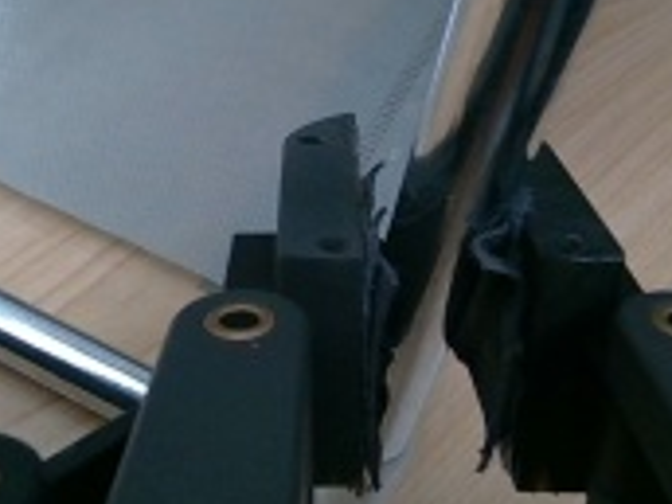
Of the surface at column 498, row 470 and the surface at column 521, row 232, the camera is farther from the surface at column 498, row 470.
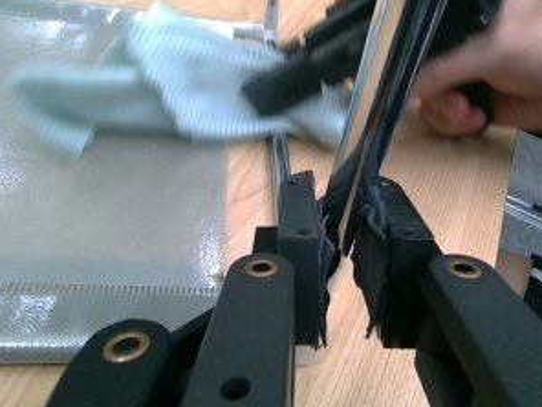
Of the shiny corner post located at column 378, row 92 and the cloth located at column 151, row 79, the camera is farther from the cloth.
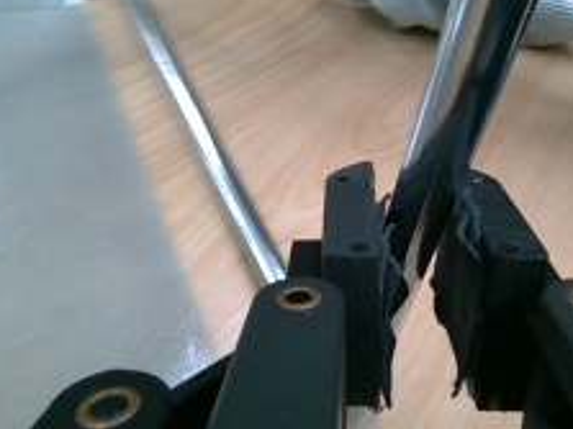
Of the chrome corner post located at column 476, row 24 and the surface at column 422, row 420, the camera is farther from the surface at column 422, row 420.
